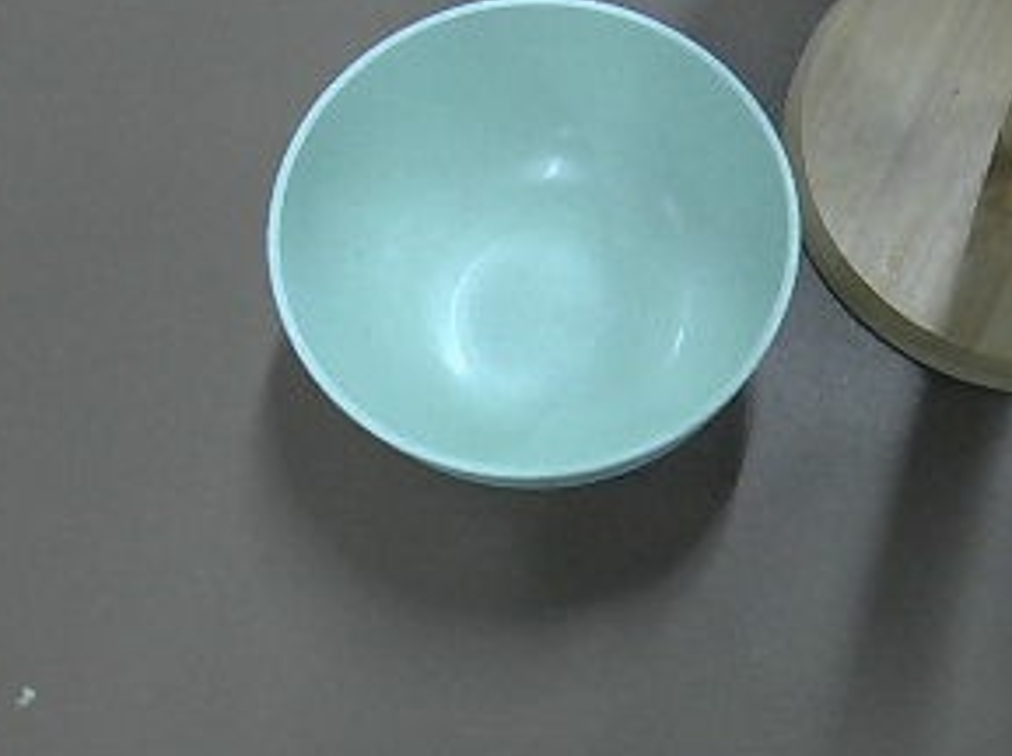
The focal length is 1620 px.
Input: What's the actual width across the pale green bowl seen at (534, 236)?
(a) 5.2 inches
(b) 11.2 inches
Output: a
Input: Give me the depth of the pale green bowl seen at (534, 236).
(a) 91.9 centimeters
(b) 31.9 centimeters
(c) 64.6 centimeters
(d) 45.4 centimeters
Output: d
